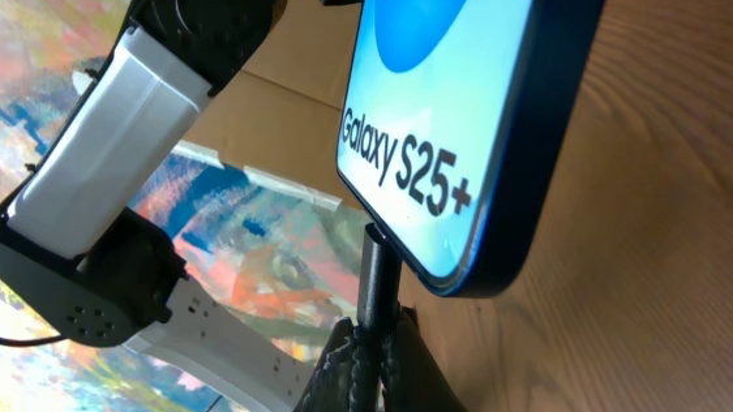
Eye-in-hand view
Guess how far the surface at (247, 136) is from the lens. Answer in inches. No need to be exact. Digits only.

35

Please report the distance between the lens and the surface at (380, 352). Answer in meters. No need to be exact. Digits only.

0.08

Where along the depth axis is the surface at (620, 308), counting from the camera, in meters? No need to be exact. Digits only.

0.32

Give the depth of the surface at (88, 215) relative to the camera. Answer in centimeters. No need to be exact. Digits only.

27

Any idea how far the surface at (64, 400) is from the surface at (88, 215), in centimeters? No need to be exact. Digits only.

137

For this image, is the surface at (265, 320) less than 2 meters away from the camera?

Yep.

